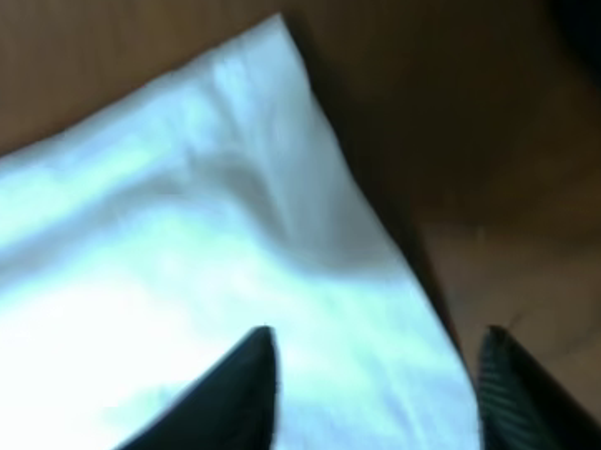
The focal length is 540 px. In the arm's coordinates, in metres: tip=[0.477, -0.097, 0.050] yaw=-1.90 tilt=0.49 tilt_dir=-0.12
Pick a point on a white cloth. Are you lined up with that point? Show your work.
White cloth: at (63, 279)
Going straight down, the gripper lands at: (401, 305)
Offset right in the image: about -0.102 m
Offset up in the image: about 0.005 m
Image right, in the arm's axes = (cos(yaw), sin(yaw)) = (cos(-1.90), sin(-1.90)) = (-0.323, -0.946)
Image up, in the arm's axes = (-sin(yaw), cos(yaw)) = (0.946, -0.323)
Move = offset right * image right + offset up * image up = -0.102 * (-0.323, -0.946) + 0.005 * (0.946, -0.323) = (0.038, 0.095) m
Target = tip + move = (0.477, -0.097) + (0.038, 0.095) = (0.515, -0.002) m
Distance to move = sqrt(0.038^2 + 0.095^2) = 0.102 m
Lined up (within 0.02 m)? 0.102 >= 0.02, so no
